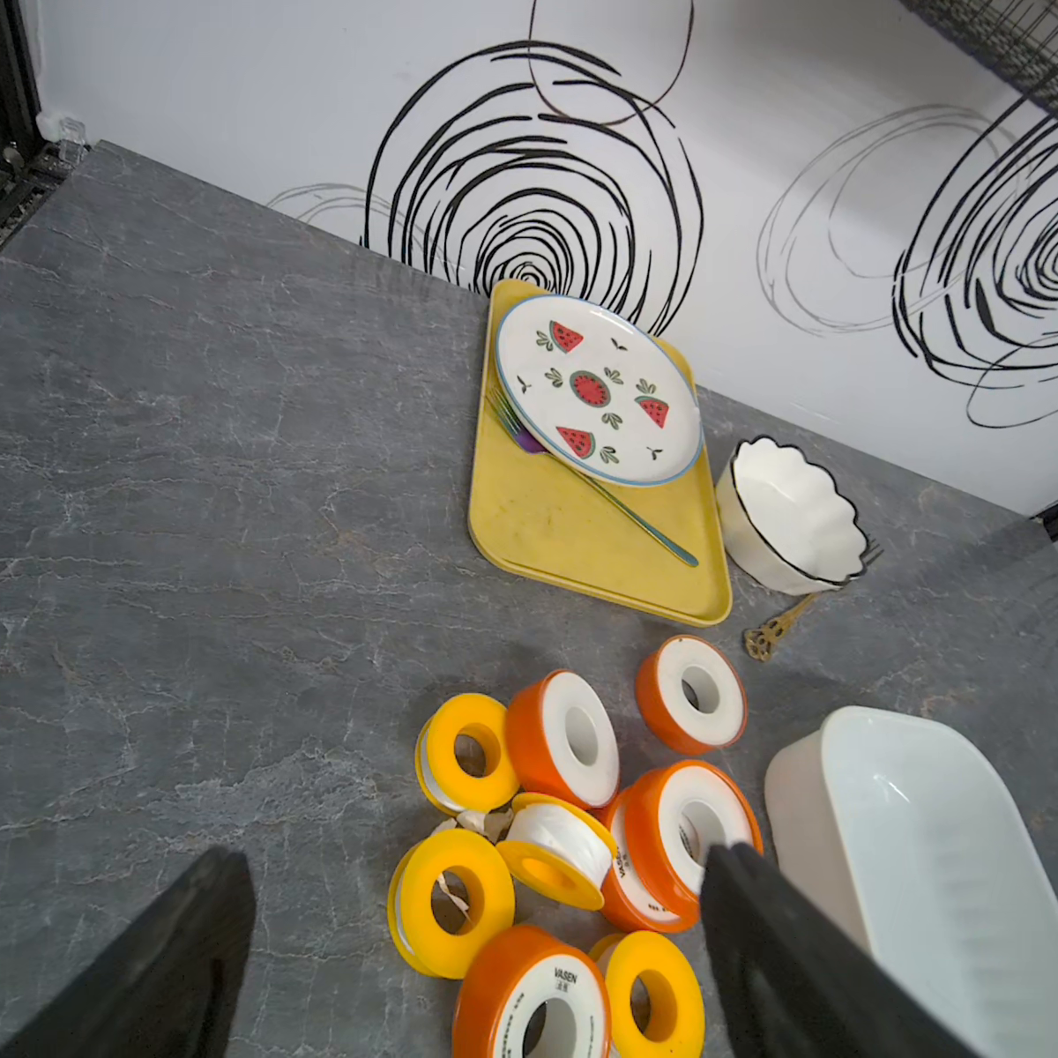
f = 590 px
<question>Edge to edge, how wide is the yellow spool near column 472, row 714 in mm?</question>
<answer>The yellow spool near column 472, row 714: about 53 mm.</answer>
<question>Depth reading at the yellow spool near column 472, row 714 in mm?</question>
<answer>Approximately 331 mm.</answer>
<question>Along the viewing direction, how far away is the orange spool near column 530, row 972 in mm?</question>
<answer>Roughly 258 mm.</answer>
